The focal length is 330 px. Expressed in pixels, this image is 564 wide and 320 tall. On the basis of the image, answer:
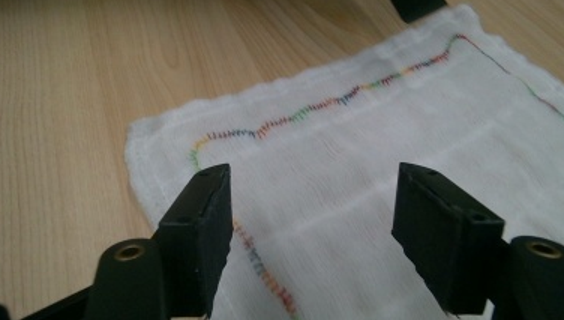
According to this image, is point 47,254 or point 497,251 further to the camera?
point 47,254

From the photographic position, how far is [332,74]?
0.21 m

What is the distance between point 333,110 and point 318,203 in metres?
0.06

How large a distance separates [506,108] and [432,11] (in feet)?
0.27

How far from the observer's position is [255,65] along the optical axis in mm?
207

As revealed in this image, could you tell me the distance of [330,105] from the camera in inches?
7.69

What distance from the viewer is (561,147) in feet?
0.64

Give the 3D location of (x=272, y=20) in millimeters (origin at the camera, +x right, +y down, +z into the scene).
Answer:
(-7, -99, 233)

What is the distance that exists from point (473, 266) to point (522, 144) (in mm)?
168

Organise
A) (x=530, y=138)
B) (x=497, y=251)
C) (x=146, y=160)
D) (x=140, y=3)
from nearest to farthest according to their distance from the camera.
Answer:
1. (x=497, y=251)
2. (x=146, y=160)
3. (x=530, y=138)
4. (x=140, y=3)

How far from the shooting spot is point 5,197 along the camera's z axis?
0.15 meters

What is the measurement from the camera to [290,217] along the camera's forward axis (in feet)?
0.51

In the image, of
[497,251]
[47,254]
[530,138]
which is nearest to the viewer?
[497,251]

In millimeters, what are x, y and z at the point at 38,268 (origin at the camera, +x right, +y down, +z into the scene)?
(-100, 44, 133)

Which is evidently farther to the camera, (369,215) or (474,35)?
(474,35)

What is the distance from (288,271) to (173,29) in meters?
0.17

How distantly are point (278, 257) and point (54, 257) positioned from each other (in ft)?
0.31

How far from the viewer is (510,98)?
8.46 inches

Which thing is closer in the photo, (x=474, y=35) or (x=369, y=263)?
(x=369, y=263)

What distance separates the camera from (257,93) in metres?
0.19

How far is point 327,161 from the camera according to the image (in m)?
0.17

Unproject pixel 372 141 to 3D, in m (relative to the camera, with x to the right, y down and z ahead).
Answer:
(0.051, -0.010, 0.184)

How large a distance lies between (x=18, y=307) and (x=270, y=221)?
10.4 centimetres
